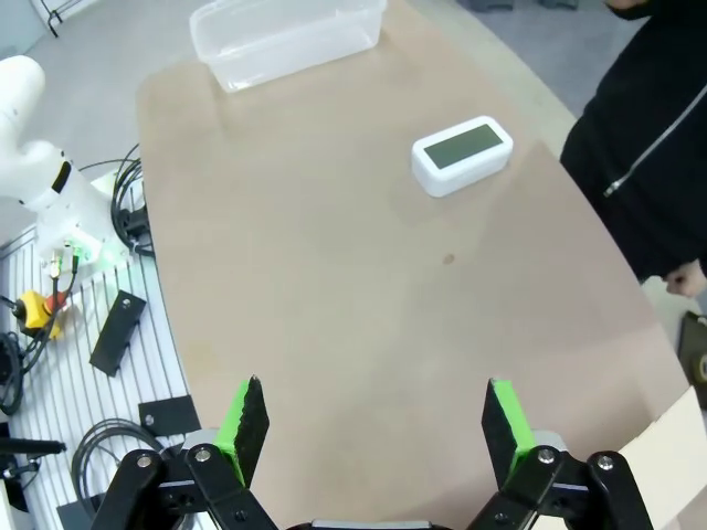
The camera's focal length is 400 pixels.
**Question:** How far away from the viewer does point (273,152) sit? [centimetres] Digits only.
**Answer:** 57.2

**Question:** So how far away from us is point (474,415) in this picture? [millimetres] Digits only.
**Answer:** 420

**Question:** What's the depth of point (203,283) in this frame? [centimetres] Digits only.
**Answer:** 50.0

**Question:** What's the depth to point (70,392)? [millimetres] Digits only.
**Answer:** 592

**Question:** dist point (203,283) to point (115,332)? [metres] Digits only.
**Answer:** 0.265

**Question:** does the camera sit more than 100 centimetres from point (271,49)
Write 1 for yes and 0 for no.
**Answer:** 0

